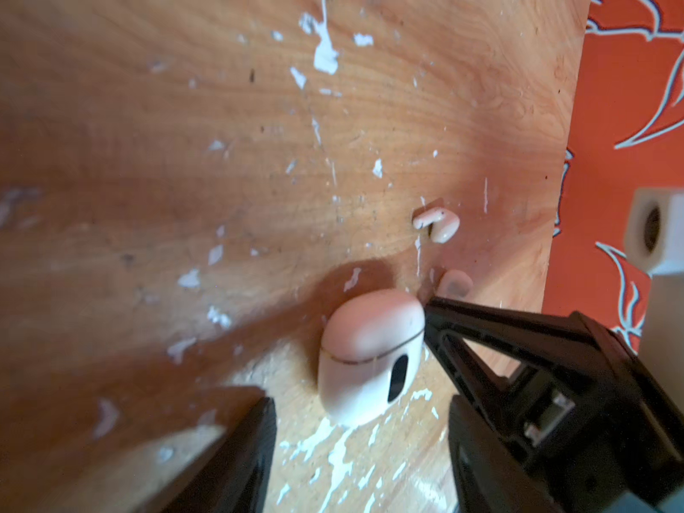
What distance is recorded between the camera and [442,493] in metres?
0.26

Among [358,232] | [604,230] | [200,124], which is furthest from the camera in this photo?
[604,230]

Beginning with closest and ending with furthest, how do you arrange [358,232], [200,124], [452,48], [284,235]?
[200,124] → [284,235] → [358,232] → [452,48]

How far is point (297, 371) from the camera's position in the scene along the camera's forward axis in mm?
105

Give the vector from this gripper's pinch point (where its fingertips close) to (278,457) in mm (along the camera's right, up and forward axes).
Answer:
(-28, -19, 9)

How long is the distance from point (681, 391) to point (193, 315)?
186mm

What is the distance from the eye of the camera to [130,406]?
0.227 feet

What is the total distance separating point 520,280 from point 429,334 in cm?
26.4

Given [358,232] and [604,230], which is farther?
[604,230]

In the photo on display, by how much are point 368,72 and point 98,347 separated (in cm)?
11.0

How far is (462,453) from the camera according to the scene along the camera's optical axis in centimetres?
9.0

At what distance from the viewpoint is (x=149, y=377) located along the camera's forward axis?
7.1cm

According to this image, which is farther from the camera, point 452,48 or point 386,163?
point 452,48

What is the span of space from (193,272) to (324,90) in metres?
0.07

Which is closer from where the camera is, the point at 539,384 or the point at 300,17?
the point at 300,17

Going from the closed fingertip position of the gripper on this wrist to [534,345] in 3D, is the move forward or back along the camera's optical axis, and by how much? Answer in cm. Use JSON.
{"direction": "forward", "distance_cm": 2.9}

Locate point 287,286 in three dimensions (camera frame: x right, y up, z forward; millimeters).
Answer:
(-17, -9, 95)

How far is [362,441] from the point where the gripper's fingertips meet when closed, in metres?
0.06

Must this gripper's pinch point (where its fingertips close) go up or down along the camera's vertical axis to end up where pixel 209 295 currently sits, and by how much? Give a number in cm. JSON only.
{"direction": "up", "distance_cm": 3.8}

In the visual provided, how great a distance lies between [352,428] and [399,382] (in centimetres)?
4.1

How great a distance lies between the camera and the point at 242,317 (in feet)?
0.28

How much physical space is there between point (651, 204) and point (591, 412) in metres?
0.09

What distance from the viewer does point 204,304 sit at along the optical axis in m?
0.08

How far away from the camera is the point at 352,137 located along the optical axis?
0.10 meters

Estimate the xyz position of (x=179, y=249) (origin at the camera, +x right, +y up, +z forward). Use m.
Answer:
(-0.038, 0.002, 0.071)

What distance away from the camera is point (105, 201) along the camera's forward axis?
59mm

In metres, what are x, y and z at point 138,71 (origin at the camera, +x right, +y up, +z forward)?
(-0.041, 0.035, 0.059)
